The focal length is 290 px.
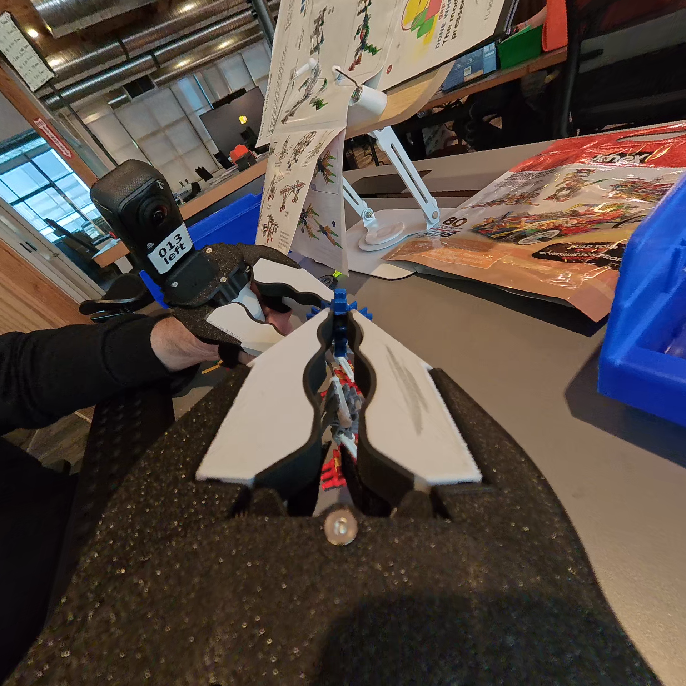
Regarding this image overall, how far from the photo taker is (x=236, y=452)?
68 millimetres

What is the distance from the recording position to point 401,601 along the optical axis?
4.3cm

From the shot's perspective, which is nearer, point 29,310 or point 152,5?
point 29,310

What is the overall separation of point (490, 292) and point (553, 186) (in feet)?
0.62

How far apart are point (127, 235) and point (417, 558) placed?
0.24 metres

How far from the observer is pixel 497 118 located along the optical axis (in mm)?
1720

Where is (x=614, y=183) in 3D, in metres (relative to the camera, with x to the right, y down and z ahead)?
(0.282, -0.166, 0.299)

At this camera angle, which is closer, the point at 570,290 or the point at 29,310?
the point at 570,290

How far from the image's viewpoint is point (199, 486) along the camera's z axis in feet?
0.20

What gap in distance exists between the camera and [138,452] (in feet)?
0.89

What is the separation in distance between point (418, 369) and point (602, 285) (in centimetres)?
19.3

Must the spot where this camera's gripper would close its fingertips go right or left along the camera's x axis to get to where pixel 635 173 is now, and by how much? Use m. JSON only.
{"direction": "right", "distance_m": 0.306}

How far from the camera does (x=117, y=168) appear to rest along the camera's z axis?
0.596 feet

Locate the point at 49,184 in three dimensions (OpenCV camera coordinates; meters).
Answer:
(-4.802, -2.589, 4.703)

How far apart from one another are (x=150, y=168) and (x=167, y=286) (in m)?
0.09

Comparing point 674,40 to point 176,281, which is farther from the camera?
point 674,40

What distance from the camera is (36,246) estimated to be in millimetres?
4281

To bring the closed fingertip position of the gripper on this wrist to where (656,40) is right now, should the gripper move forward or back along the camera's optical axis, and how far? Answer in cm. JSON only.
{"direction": "forward", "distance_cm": 67.4}

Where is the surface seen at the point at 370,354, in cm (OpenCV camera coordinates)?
(1.0, 0.4, 10.2)

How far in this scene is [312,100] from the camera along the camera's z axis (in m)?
0.32

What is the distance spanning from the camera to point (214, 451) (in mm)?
69

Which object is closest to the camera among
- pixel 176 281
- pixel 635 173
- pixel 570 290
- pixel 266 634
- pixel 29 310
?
pixel 266 634

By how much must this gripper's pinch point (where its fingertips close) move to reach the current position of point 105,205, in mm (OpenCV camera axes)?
(-144, -68, 22)

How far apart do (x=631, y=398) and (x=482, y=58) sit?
81.03 inches

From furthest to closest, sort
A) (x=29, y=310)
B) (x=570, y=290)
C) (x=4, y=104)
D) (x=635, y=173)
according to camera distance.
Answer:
(x=4, y=104) > (x=29, y=310) > (x=635, y=173) > (x=570, y=290)

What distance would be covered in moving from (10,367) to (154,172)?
0.31 meters

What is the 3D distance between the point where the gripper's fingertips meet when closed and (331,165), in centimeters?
21.7
